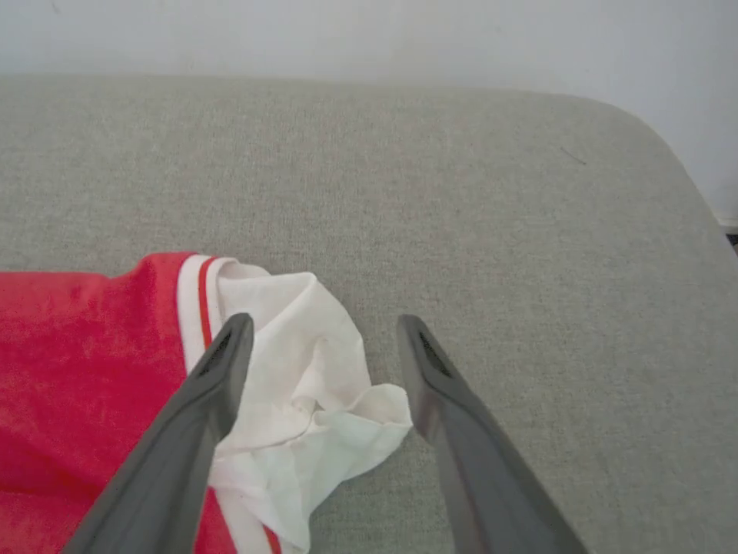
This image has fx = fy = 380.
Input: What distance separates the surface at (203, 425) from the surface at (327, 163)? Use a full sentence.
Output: The surface at (203, 425) and the surface at (327, 163) sit about 20.2 cm from each other.
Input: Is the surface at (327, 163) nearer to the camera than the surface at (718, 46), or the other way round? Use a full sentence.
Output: The surface at (718, 46) and the surface at (327, 163) differ in depth, and the closer of them is the surface at (327, 163).
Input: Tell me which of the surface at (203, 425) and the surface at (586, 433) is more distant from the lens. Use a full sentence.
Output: Of the surface at (203, 425) and the surface at (586, 433), the more distant from the viewpoint is the surface at (586, 433).
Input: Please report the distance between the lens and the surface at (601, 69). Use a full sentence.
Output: The estimated depth of the surface at (601, 69) from the camera is 43.6 cm.
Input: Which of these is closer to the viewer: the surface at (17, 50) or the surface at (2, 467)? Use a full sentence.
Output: Of the surface at (17, 50) and the surface at (2, 467), the lower depth value goes to the surface at (2, 467).
